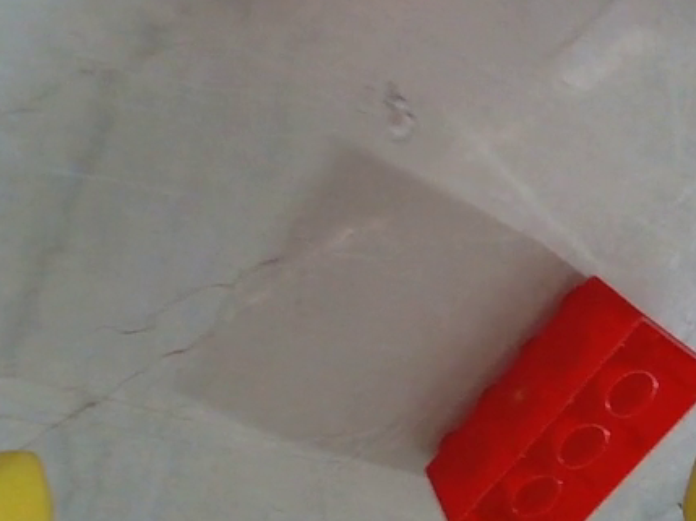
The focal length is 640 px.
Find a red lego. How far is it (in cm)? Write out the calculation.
Pixel: (575, 419)
Opposite edges: (499, 377), (621, 481)
Span in pixels = √((621 − 499)² + (481 − 377)²) = 160 px
Physical span ≈ 3.6 cm
Distance = focal length × physical span ÷ span in pixels = 640 × 3.6 ÷ 160 = 14.4 cm
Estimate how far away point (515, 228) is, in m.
0.142
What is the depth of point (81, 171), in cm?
11.7
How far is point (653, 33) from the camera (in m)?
0.131
